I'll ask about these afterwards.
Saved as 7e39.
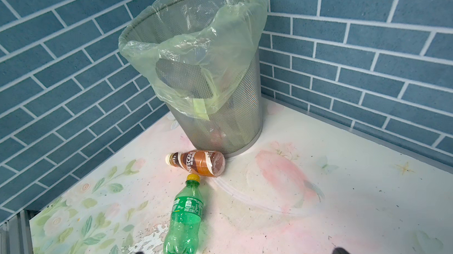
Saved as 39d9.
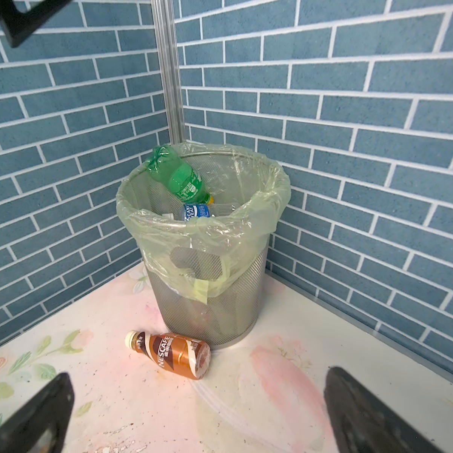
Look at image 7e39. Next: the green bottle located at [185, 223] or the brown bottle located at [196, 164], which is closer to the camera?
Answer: green bottle
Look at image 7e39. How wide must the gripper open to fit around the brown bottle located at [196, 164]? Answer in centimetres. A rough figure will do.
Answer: 5
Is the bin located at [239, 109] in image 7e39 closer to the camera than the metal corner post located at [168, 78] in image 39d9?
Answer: yes
